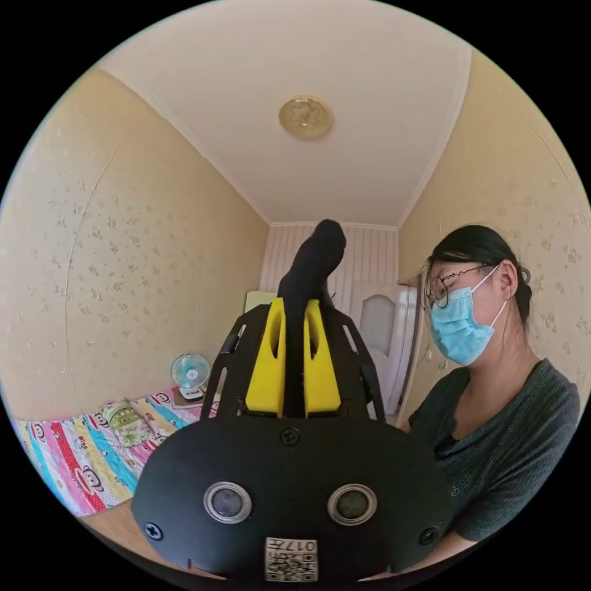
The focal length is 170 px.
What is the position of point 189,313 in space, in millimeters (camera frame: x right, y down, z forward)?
(-1575, 166, 2204)

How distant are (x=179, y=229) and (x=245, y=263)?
1.570 m

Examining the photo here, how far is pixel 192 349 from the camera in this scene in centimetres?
222.1

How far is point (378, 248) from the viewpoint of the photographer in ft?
9.583

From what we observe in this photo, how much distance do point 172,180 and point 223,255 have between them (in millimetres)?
1492

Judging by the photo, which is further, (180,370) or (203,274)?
(203,274)

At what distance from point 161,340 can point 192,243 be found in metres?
1.398

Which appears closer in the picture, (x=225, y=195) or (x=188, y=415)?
(x=188, y=415)

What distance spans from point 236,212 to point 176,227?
4.507ft

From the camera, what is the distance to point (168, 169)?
146.0 centimetres

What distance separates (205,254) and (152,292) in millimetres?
1036

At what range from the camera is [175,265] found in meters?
1.926

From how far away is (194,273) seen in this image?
224.6 cm

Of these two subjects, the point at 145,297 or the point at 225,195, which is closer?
the point at 145,297

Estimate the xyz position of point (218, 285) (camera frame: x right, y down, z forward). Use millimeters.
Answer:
(-1355, -271, 2708)

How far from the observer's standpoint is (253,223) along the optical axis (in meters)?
3.452

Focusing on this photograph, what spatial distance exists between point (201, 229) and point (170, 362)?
77.28 inches

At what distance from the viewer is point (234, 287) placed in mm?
3077

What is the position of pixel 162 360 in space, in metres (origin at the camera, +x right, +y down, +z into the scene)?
(-1.768, 0.755, 1.754)

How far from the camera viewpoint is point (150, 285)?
5.289 ft

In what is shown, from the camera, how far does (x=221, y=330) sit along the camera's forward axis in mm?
2819
